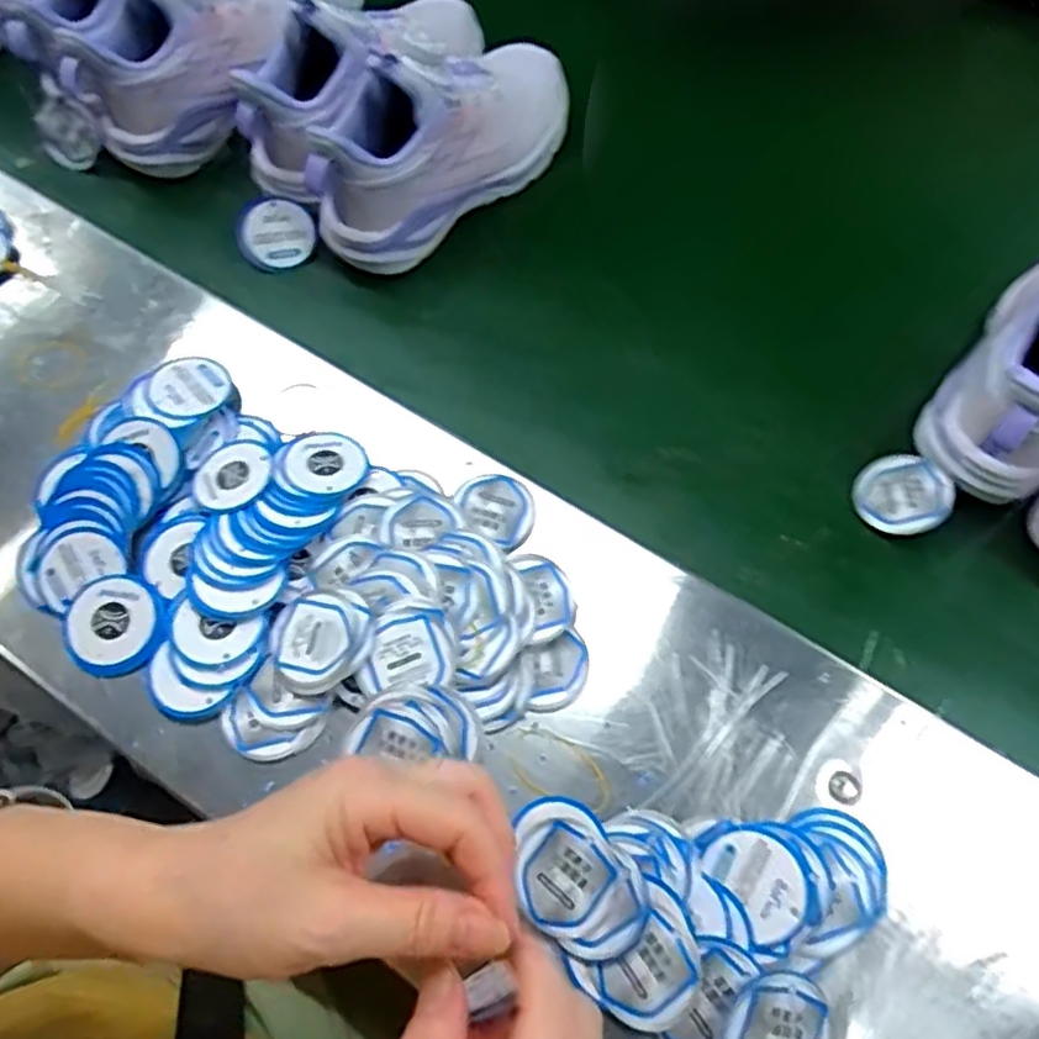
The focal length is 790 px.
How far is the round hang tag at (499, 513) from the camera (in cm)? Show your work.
Opposite edges: (460, 487), (529, 535)
Physical span parallel to the image plane ≈ 4.7 cm
Apparent span = sqrt((529 - 460)^2 + (535 - 487)^2) = 84 px
Distance = focal length * physical span / apparent span = 790 * 4.7 / 84 = 44.2 cm
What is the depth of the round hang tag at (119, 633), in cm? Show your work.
Opposite edges: (62, 625), (164, 625)
Physical span parallel to the image plane ≈ 5.4 cm
Apparent span = 164 - 62 = 102 px
Distance = focal length * physical span / apparent span = 790 * 5.4 / 102 = 41.8 cm
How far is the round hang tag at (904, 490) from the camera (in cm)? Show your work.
Opposite edges: (850, 494), (956, 494)
Physical span parallel to the image plane ≈ 6.2 cm
Apparent span = 956 - 850 = 106 px
Distance = focal length * physical span / apparent span = 790 * 6.2 / 106 = 46.2 cm
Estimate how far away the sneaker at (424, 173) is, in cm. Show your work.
Opposite edges: (319, 233), (559, 60)
Physical span parallel to the image plane ≈ 19.7 cm
Apparent span = sqrt((559 - 319)^2 + (233 - 60)^2) = 296 px
Distance = focal length * physical span / apparent span = 790 * 19.7 / 296 = 52.6 cm
